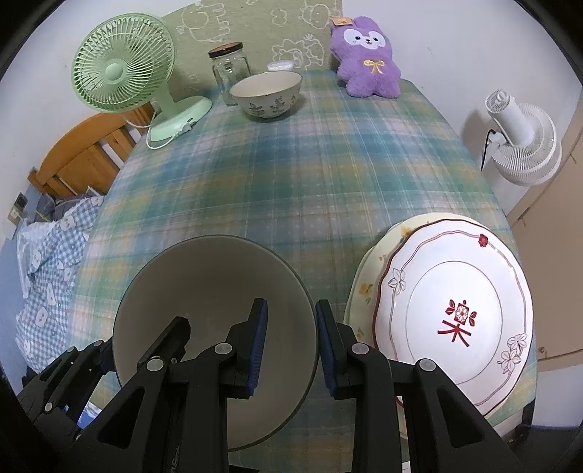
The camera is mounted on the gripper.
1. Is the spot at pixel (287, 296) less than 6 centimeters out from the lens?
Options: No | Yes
No
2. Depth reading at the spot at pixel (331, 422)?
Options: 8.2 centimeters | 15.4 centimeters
15.4 centimeters
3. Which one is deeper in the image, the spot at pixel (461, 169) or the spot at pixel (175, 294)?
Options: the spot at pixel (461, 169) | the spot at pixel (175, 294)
the spot at pixel (461, 169)
